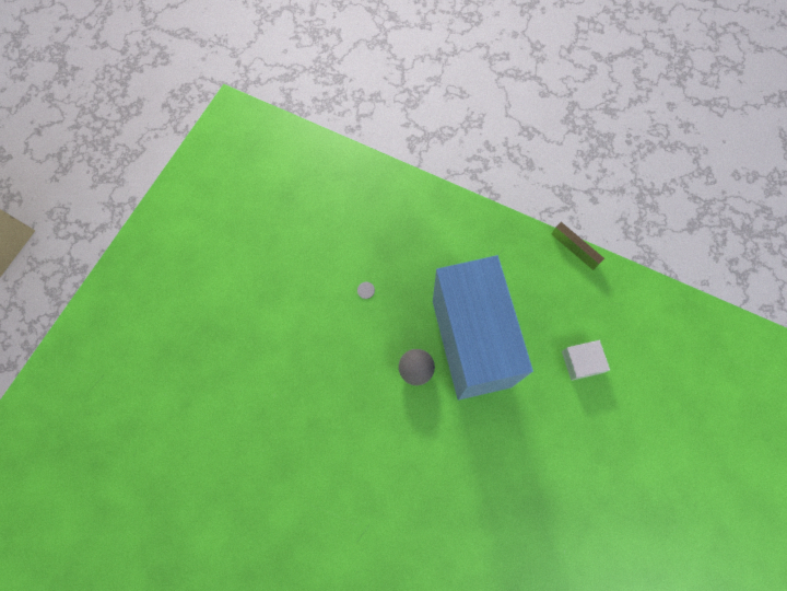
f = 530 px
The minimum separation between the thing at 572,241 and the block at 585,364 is 0.10 metres.
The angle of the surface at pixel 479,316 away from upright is 90 deg.
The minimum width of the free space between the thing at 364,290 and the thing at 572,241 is 0.24 metres.
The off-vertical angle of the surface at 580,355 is 90 deg.
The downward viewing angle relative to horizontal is 73 deg.
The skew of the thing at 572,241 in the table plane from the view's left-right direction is 46 deg.
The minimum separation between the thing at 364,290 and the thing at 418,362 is 0.09 metres.
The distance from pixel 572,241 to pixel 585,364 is 0.16 metres.
